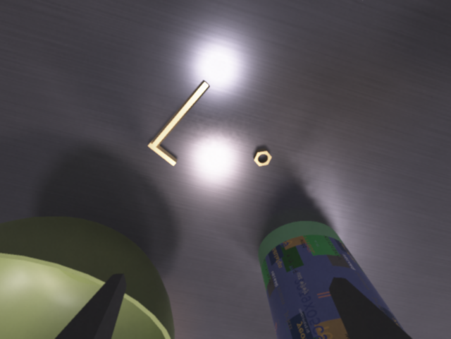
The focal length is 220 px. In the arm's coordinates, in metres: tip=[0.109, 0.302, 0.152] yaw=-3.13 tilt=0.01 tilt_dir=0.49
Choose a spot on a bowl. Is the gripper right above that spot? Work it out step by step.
Bowl: at (30, 287)
Where the gripper would land: (220, 188)
Gap right in the image: about -0.162 m
Gap up in the image: about -0.096 m
Image right, in the arm's axes = (cos(yaw), sin(yaw)) = (cos(-3.13), sin(-3.13)) = (-1.000, -0.012)
Image up, in the arm's axes = (-sin(yaw), cos(yaw)) = (0.012, -1.000)
Move = gap right * image right + gap up * image up = -0.162 * (-1.000, -0.012) + (-0.096) * (0.012, -1.000) = (0.161, 0.098) m
Goal = tip + move = (0.109, 0.302) + (0.161, 0.098) = (0.270, 0.400) m
Length of the move = sqrt(0.161^2 + 0.098^2) = 0.188 m
Lined up (within 0.02 m)? 0.188 >= 0.02, so no
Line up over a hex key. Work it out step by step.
Hex key: at (175, 121)
Where the gripper would land: (220, 188)
Gap right in the image: about -0.029 m
Gap up in the image: about 0.050 m
Image right, in the arm's axes = (cos(yaw), sin(yaw)) = (cos(-3.13), sin(-3.13)) = (-1.000, -0.012)
Image up, in the arm's axes = (-sin(yaw), cos(yaw)) = (0.012, -1.000)
Move = gap right * image right + gap up * image up = -0.029 * (-1.000, -0.012) + 0.050 * (0.012, -1.000) = (0.030, -0.050) m
Goal = tip + move = (0.109, 0.302) + (0.030, -0.050) = (0.139, 0.252) m
Length of the move = sqrt(0.030^2 + (-0.050)^2) = 0.058 m
Already lined up (within 0.02 m)? 0.058 >= 0.02, so no
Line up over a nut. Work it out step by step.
Nut: at (263, 161)
Where the gripper would land: (220, 188)
Gap right in the image: about 0.027 m
Gap up in the image: about 0.024 m
Image right, in the arm's axes = (cos(yaw), sin(yaw)) = (cos(-3.13), sin(-3.13)) = (-1.000, -0.012)
Image up, in the arm's axes = (-sin(yaw), cos(yaw)) = (0.012, -1.000)
Move = gap right * image right + gap up * image up = 0.027 * (-1.000, -0.012) + 0.024 * (0.012, -1.000) = (-0.027, -0.024) m
Goal = tip + move = (0.109, 0.302) + (-0.027, -0.024) = (0.082, 0.278) m
Length of the move = sqrt((-0.027)^2 + (-0.024)^2) = 0.036 m
Already lined up (within 0.02 m)? 0.036 >= 0.02, so no
